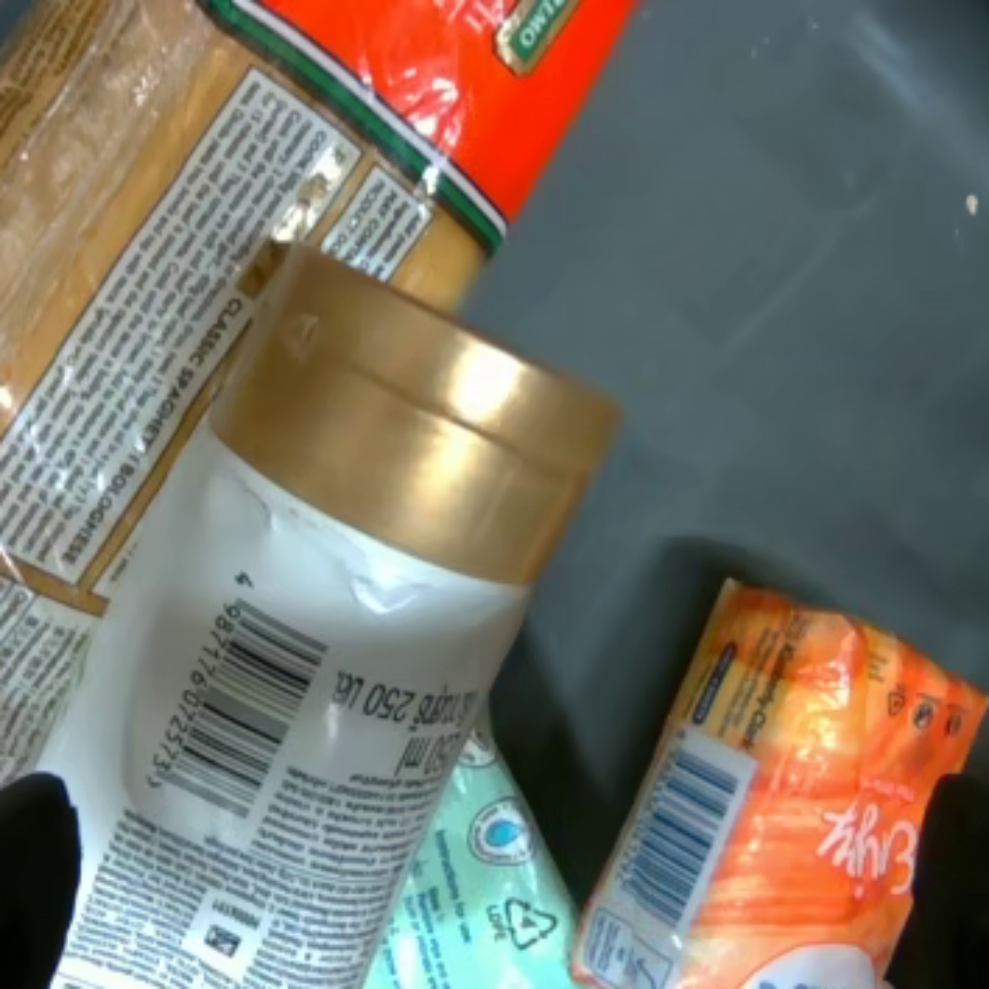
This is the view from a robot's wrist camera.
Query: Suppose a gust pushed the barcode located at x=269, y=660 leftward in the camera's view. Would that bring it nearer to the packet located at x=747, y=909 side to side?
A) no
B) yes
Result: A)
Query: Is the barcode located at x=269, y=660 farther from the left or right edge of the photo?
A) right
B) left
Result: A)
